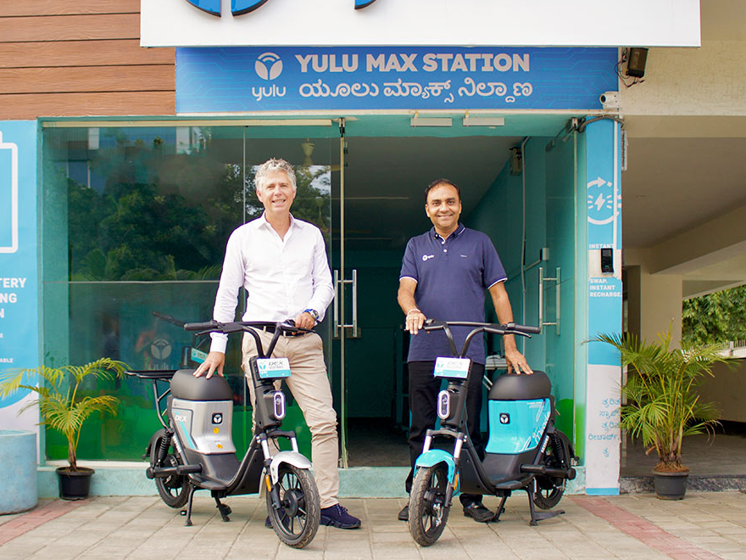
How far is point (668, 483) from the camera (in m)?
5.746
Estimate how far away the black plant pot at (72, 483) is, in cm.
574.6
